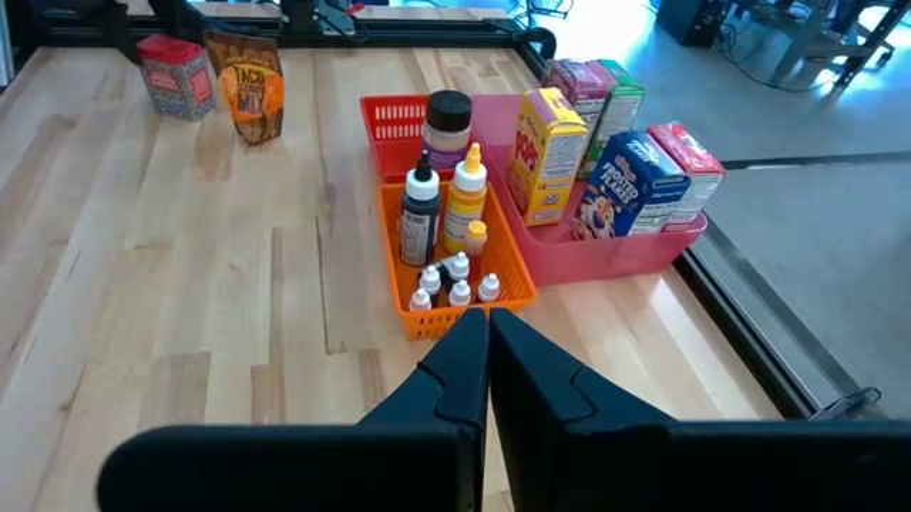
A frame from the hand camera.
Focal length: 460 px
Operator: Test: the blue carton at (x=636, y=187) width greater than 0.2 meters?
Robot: no
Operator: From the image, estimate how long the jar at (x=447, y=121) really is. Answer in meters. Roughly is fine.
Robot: 0.08 meters
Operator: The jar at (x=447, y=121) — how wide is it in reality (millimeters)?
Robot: 45 millimeters
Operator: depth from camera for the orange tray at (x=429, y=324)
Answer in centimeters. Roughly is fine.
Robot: 37 centimeters
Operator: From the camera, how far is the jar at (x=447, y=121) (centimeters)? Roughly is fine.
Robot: 44 centimeters
